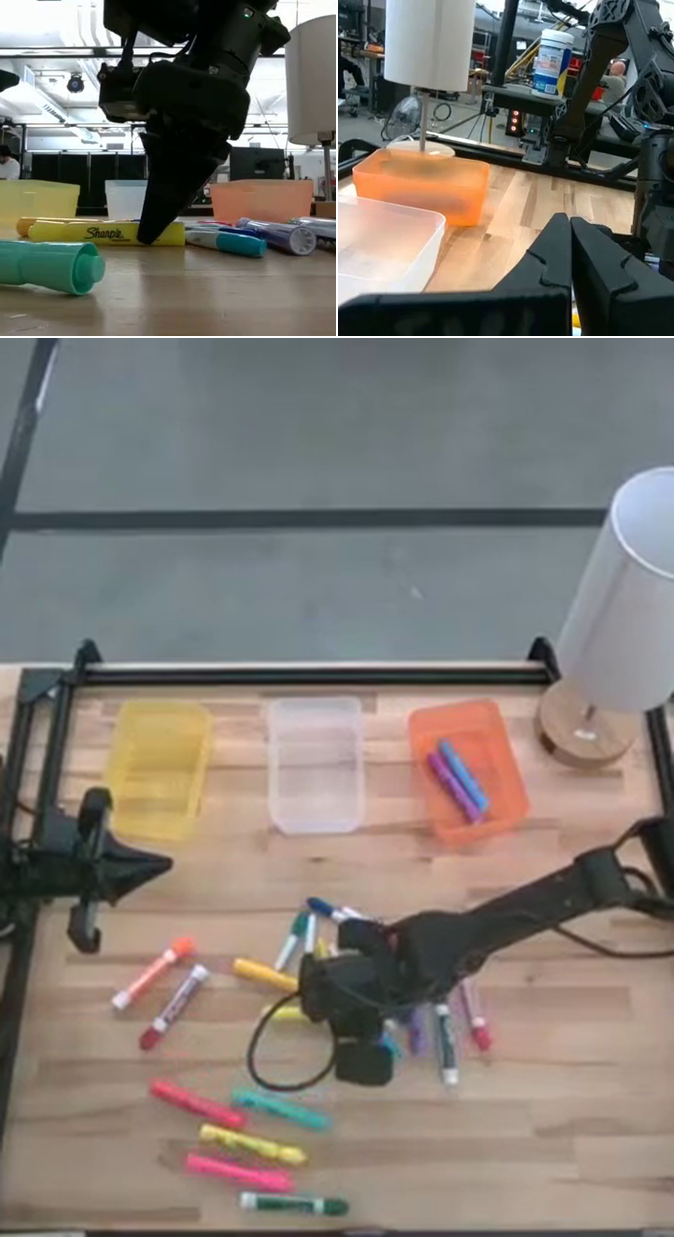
- Hey, is the orange bin at (422, 187) within 0.6m of your fingertips right now? Answer in JSON.
- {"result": true}
